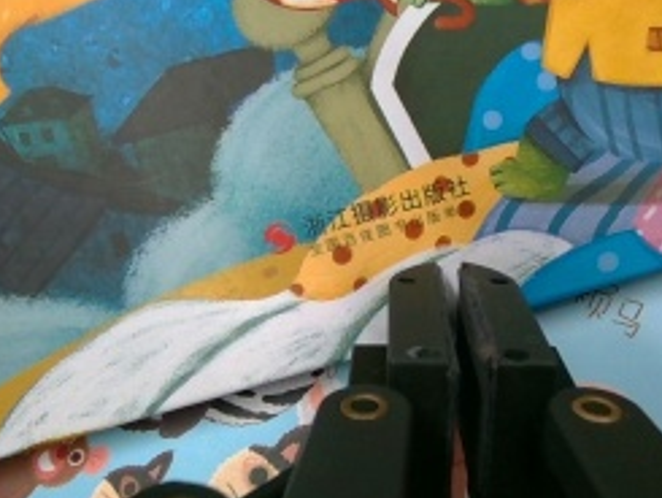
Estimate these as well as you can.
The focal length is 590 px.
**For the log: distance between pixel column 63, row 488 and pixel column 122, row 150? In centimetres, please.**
about 6.2 cm

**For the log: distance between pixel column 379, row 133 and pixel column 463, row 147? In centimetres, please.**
about 1.5 cm

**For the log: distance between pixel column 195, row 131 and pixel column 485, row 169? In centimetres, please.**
about 5.0 cm

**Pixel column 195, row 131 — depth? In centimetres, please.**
about 10.3 cm

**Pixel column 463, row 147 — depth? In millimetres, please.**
about 101 mm

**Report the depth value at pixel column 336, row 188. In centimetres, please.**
about 10.2 cm

